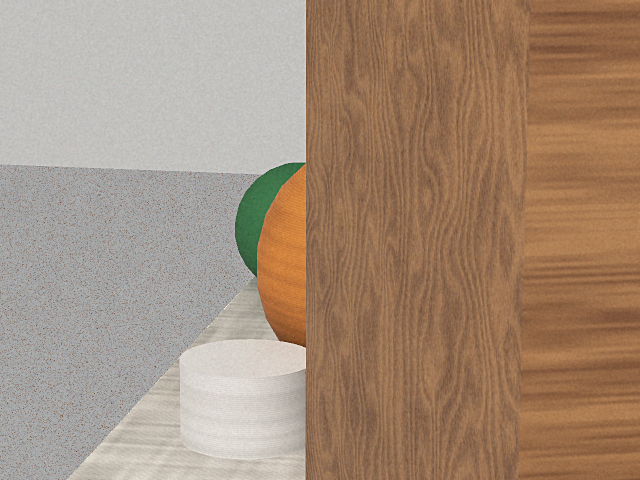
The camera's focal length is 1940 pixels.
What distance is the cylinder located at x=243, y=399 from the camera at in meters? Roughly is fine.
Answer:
Approximately 0.47 meters.
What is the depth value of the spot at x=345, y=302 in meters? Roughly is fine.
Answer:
Approximately 0.35 meters.
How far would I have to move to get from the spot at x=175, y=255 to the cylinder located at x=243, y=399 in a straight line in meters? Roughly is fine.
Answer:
Approximately 3.76 meters.
